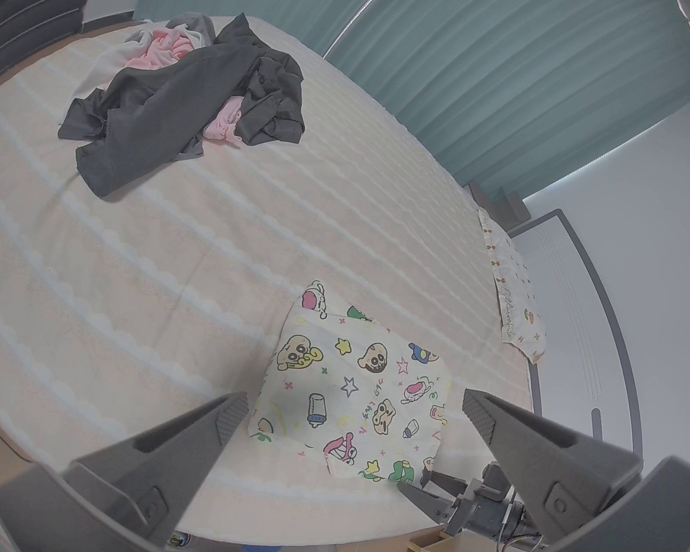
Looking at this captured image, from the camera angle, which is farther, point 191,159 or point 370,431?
point 191,159

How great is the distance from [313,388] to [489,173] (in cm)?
181.3

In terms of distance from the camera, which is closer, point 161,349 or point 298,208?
point 161,349

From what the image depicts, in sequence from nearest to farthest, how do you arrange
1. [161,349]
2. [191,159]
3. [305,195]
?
1. [161,349]
2. [191,159]
3. [305,195]

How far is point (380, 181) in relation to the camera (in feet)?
1.909

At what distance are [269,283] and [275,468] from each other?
8.65 inches

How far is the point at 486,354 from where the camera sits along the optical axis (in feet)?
1.875

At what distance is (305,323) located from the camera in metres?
0.261

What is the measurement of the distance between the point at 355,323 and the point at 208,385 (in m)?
0.188

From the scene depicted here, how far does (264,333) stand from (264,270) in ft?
0.272

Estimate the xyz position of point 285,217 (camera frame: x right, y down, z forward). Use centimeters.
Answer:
(-9.3, -9.1, 34.6)

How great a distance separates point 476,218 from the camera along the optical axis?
107.2 centimetres

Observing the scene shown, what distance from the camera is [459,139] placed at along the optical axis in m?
1.262

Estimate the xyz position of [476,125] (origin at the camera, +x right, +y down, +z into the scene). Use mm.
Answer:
(826, -966, 1159)

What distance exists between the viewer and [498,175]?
1389mm

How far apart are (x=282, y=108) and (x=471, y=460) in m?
0.848

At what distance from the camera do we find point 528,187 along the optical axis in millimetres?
1366

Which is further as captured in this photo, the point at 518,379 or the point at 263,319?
the point at 518,379

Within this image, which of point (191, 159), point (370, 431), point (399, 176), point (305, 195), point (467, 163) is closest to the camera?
point (370, 431)

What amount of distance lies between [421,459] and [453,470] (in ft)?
0.504

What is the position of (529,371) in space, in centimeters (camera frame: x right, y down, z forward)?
(83.8, 43.2, 80.1)

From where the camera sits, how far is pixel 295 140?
1.425ft

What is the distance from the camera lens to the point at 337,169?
1.588 feet
